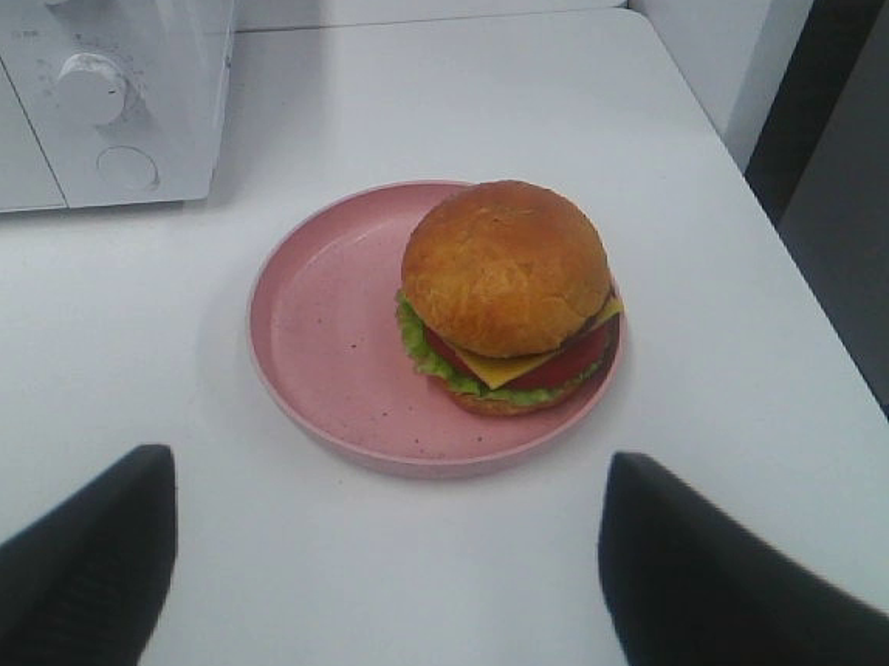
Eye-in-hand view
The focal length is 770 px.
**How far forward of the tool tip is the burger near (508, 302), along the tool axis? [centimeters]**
21.1 centimeters

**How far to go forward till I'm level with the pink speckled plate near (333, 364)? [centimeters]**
28.8 centimeters

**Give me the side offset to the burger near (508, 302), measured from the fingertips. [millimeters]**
right 54 millimeters

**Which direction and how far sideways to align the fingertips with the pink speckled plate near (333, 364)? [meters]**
left 0.027 meters

